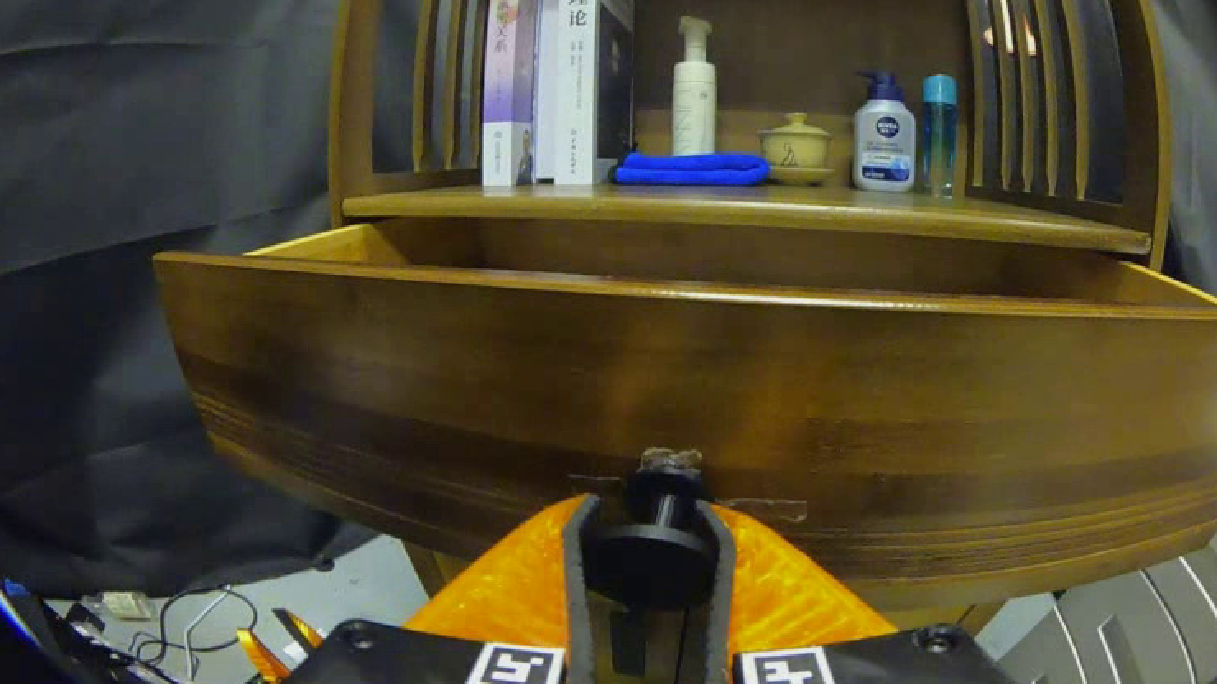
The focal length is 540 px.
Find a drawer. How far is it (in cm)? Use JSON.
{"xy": [989, 410], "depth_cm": 13.9}
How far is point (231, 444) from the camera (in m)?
0.200
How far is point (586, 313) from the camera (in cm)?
14.8
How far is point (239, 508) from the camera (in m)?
0.667
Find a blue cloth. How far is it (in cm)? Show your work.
Position in the image: (645, 168)
Opposite edges: (615, 169), (767, 169)
Span in pixels = 767 - 615 = 152 px
Physical span: about 13.5 cm
Distance from the camera = focal length * physical span / span in pixels = 540 * 13.5 / 152 = 48.0 cm
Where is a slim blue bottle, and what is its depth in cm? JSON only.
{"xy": [938, 89], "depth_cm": 45.0}
